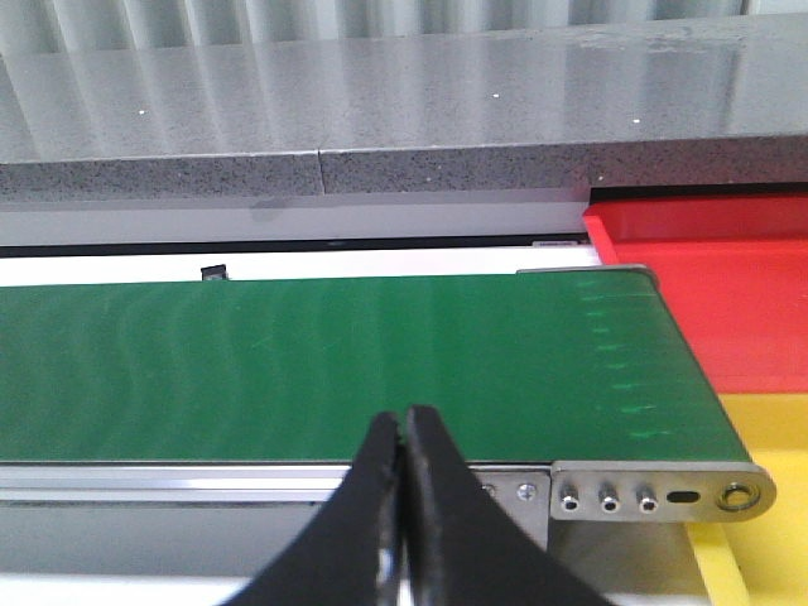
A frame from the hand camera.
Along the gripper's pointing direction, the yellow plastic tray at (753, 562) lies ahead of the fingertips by 11.4 centimeters.
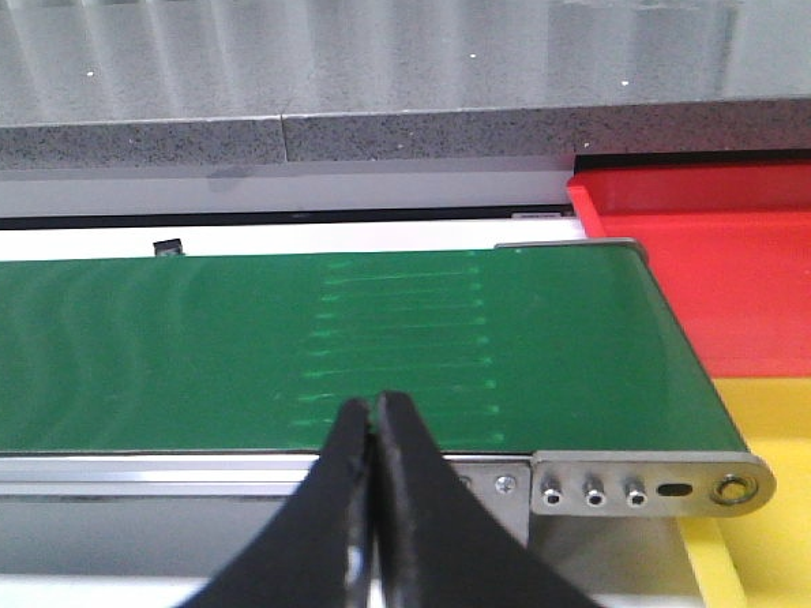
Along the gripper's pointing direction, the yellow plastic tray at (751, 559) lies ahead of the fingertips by 11.4 centimeters.
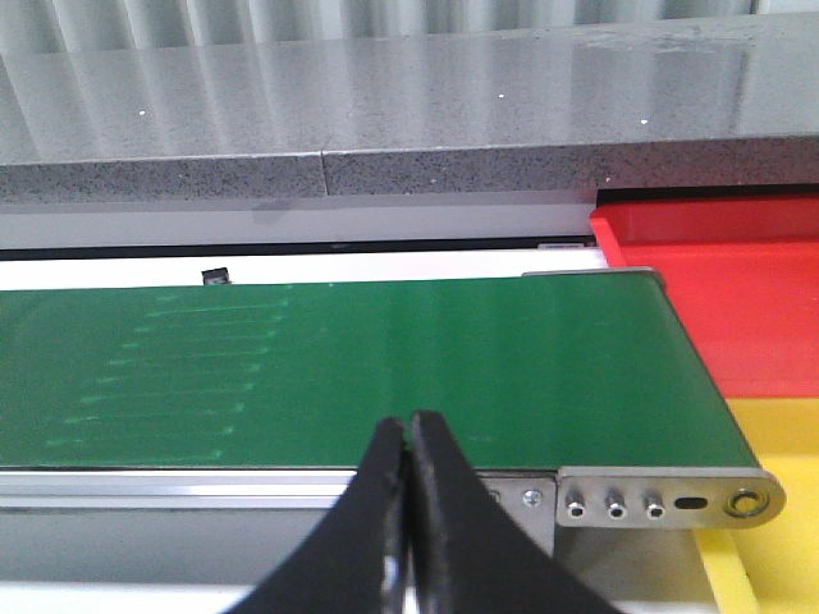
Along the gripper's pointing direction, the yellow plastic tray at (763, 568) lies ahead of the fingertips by 11.4 centimeters.
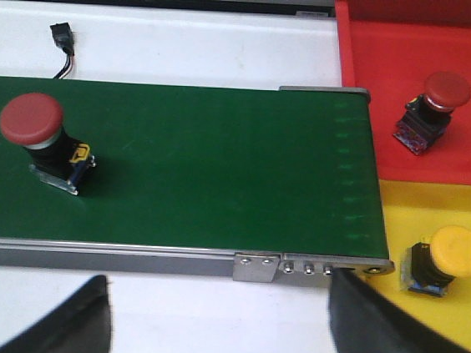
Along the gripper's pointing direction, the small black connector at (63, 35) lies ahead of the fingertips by 39.6 centimeters.
